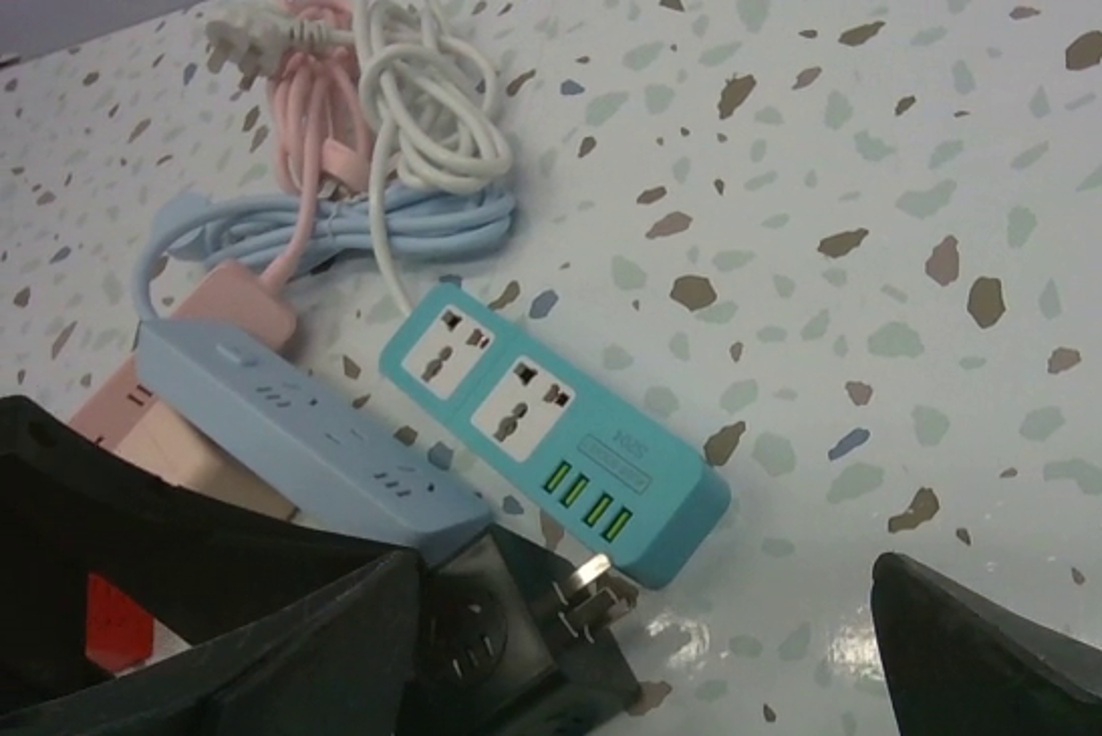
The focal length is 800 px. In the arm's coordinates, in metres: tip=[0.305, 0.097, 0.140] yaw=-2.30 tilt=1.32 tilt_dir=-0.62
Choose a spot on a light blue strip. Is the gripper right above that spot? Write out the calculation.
Light blue strip: pixel (293, 416)
Spot straight below the gripper: (797, 683)
Error right in the image ≈ -0.176 m
Error up in the image ≈ 0.103 m
Image right, in the arm's axes = (cos(yaw), sin(yaw)) = (cos(-2.30), sin(-2.30)) = (-0.666, -0.746)
Image up, in the arm's axes = (-sin(yaw), cos(yaw)) = (0.746, -0.666)
Move = error right * image right + error up * image up = -0.176 * (-0.666, -0.746) + 0.103 * (0.746, -0.666) = (0.194, 0.063) m
Target = tip + move = (0.305, 0.097) + (0.194, 0.063) = (0.499, 0.160) m
Length of the move = sqrt(0.194^2 + 0.063^2) = 0.204 m
Lined up (within 0.02 m)? 0.204 >= 0.02, so no
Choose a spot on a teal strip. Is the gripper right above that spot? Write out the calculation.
Teal strip: pixel (544, 436)
Spot straight below the gripper: (797, 683)
Error right in the image ≈ -0.079 m
Error up in the image ≈ 0.089 m
Image right, in the arm's axes = (cos(yaw), sin(yaw)) = (cos(-2.30), sin(-2.30)) = (-0.666, -0.746)
Image up, in the arm's axes = (-sin(yaw), cos(yaw)) = (0.746, -0.666)
Move = error right * image right + error up * image up = -0.079 * (-0.666, -0.746) + 0.089 * (0.746, -0.666) = (0.119, 0.000) m
Target = tip + move = (0.305, 0.097) + (0.119, 0.000) = (0.424, 0.097) m
Length of the move = sqrt(0.119^2 + 0.000^2) = 0.119 m
Lined up (within 0.02 m)? 0.119 >= 0.02, so no
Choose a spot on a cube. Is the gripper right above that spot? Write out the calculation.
Cube: pixel (520, 658)
Spot straight below the gripper: (797, 683)
Error right in the image ≈ -0.067 m
Error up in the image ≈ 0.002 m
Image right, in the arm's axes = (cos(yaw), sin(yaw)) = (cos(-2.30), sin(-2.30)) = (-0.666, -0.746)
Image up, in the arm's axes = (-sin(yaw), cos(yaw)) = (0.746, -0.666)
Move = error right * image right + error up * image up = -0.067 * (-0.666, -0.746) + 0.002 * (0.746, -0.666) = (0.046, 0.049) m
Target = tip + move = (0.305, 0.097) + (0.046, 0.049) = (0.351, 0.146) m
Length of the move = sqrt(0.046^2 + 0.049^2) = 0.067 m
Lined up (within 0.02 m)? 0.067 >= 0.02, so no
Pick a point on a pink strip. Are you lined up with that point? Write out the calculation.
Pink strip: pixel (238, 305)
Spot straight below the gripper: (797, 683)
Error right in the image ≈ -0.247 m
Error up in the image ≈ 0.186 m
Image right, in the arm's axes = (cos(yaw), sin(yaw)) = (cos(-2.30), sin(-2.30)) = (-0.666, -0.746)
Image up, in the arm's axes = (-sin(yaw), cos(yaw)) = (0.746, -0.666)
Move = error right * image right + error up * image up = -0.247 * (-0.666, -0.746) + 0.186 * (0.746, -0.666) = (0.303, 0.060) m
Target = tip + move = (0.305, 0.097) + (0.303, 0.060) = (0.608, 0.157) m
Length of the move = sqrt(0.303^2 + 0.060^2) = 0.309 m
Lined up (within 0.02 m)? 0.309 >= 0.02, so no
